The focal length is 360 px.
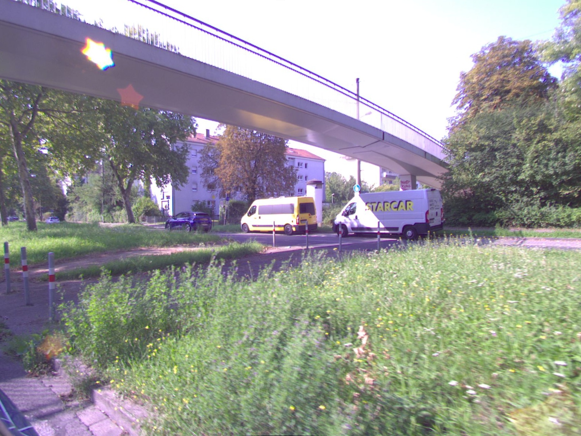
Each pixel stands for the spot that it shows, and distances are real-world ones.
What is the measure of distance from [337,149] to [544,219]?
39.8 feet

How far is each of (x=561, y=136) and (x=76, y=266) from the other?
24.8 metres

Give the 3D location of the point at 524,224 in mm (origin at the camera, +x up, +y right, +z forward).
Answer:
(-344, 13353, 21047)

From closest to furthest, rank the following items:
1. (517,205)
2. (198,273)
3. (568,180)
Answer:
(198,273), (568,180), (517,205)

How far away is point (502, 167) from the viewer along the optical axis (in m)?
22.1

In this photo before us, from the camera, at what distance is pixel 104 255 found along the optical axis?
1256 centimetres

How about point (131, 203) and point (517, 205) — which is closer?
point (517, 205)

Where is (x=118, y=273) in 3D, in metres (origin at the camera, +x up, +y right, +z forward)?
(-1.44, -4.66, 9.68)

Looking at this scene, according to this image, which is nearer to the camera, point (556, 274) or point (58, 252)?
point (556, 274)

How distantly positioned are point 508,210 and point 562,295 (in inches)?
815

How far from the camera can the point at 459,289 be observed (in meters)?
4.53

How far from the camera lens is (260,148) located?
1535 inches

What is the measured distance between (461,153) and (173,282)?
2099 centimetres

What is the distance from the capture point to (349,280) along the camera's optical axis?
20.3 feet

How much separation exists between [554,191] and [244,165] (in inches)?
967

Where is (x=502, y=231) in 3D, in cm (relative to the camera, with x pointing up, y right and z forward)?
(-67, 1059, 1839)

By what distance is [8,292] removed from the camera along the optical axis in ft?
27.3

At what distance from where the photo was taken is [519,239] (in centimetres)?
1697

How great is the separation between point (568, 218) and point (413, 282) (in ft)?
65.6

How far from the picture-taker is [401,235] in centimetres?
1861

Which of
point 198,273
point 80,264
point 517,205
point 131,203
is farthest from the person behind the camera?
point 131,203

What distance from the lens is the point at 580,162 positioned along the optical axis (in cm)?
2042

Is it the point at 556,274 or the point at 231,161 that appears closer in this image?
the point at 556,274
